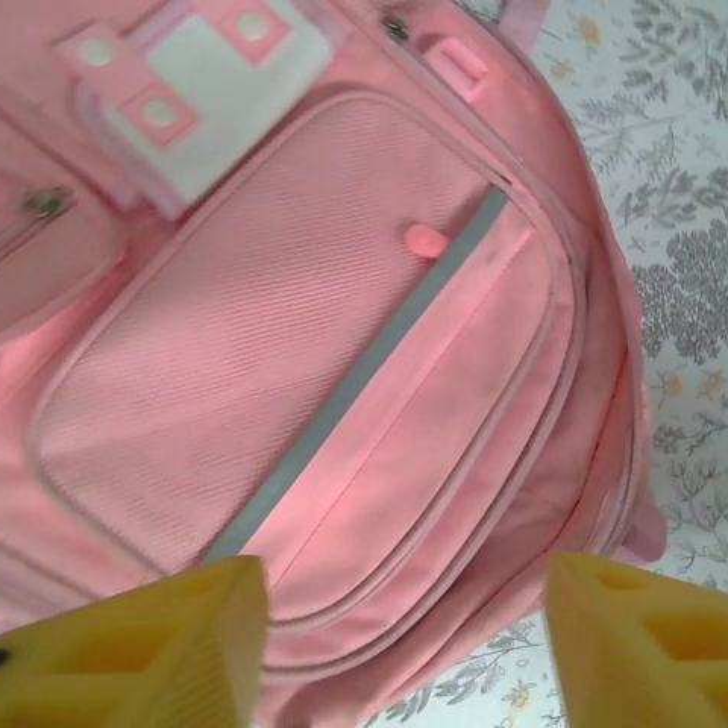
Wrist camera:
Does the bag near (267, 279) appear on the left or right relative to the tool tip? Left, judging by the image.
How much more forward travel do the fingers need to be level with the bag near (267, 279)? 15.9 cm ahead.
